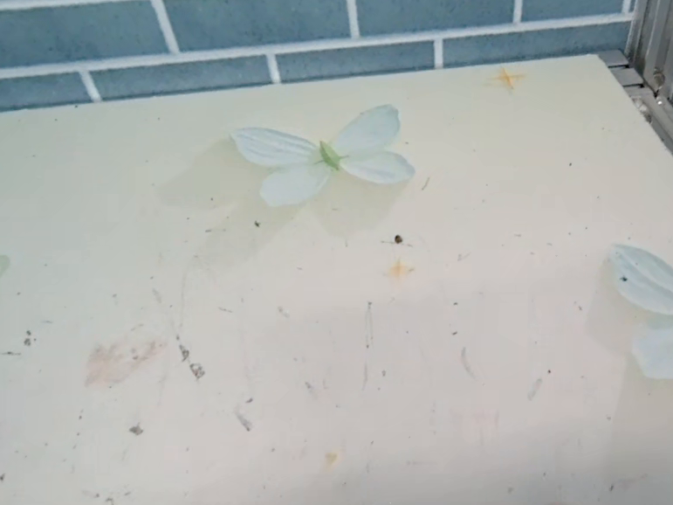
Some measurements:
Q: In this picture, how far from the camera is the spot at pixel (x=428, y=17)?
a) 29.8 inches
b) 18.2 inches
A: b) 18.2 inches
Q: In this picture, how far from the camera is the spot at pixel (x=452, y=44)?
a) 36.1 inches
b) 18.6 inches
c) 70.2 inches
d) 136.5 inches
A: b) 18.6 inches
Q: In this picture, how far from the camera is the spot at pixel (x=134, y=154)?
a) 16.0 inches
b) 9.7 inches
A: a) 16.0 inches
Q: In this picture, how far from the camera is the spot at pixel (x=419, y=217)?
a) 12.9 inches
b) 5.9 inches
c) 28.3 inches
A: a) 12.9 inches
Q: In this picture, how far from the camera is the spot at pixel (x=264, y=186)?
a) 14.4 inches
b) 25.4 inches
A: a) 14.4 inches
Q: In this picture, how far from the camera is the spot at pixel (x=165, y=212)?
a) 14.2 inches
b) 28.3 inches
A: a) 14.2 inches
